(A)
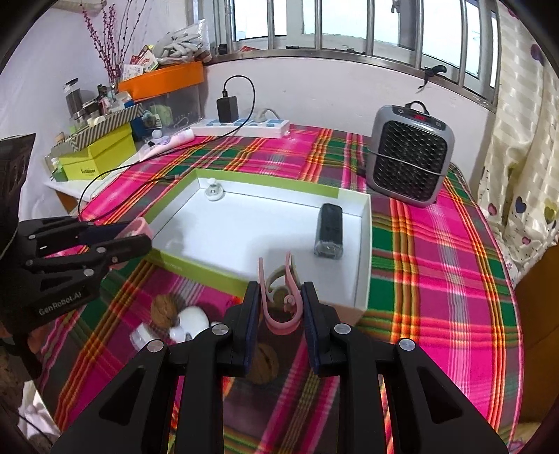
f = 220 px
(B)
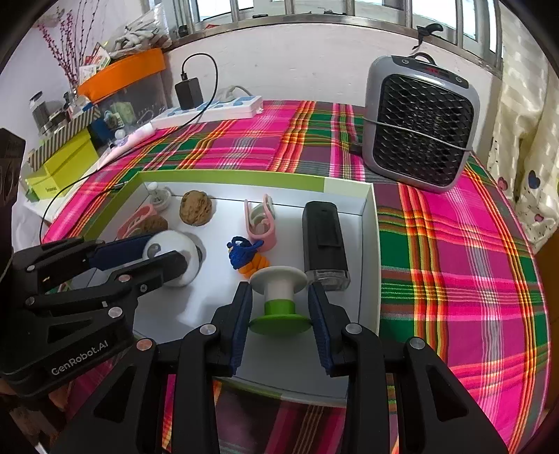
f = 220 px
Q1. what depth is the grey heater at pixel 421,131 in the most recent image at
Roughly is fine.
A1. It's roughly 15 centimetres from the lens.

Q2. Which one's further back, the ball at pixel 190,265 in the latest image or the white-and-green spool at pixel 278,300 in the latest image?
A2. The ball is farther.

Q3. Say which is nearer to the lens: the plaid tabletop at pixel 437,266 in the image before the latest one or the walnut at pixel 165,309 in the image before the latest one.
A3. The walnut is nearer.

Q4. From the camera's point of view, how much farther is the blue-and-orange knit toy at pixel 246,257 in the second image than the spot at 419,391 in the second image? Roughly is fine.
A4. Around 10 centimetres deeper.

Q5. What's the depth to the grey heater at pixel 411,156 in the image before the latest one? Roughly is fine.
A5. Looks like 23 centimetres.

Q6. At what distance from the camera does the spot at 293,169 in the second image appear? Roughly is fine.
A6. The spot at 293,169 in the second image sits about 22 centimetres away.

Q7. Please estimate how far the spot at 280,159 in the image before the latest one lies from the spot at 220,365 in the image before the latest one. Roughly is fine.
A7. Roughly 35 centimetres in a straight line.

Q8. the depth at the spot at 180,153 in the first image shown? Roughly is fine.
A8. Approximately 42 centimetres.

